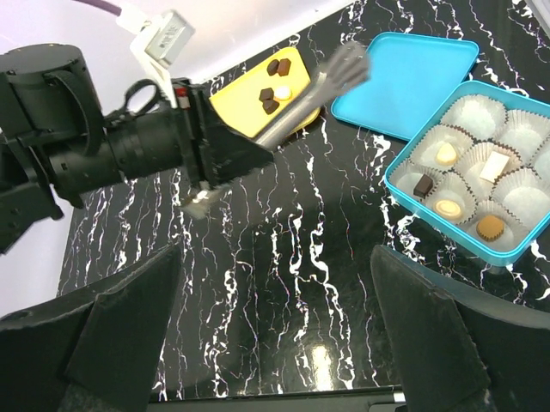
Next, the distance between the spot at pixel (x=302, y=255) and the spot at pixel (x=88, y=225). I need it in millimetres. A rough figure will do. Write numbers in words.
six hundred thirty-two millimetres
Next, the distance between the spot at pixel (x=508, y=194) and the spot at pixel (x=122, y=211). I need it in millimetres. A rough figure will do. Write numbers in words.
seven hundred eighty-four millimetres
Next, the distance between the spot at pixel (x=55, y=57) and the spot at pixel (x=131, y=220). I need it in millimetres. A rough figure will do. Write numbers in words.
six hundred one millimetres
Let me know the depth of the spot at pixel (x=88, y=225). I need it in millimetres. A rough figure will do. Write numbers in words.
eight hundred seventy-five millimetres
Give the depth of the spot at pixel (x=302, y=255) relative to the camera. I need it in millimetres. A rough figure will do. Write numbers in words.
five hundred forty-four millimetres
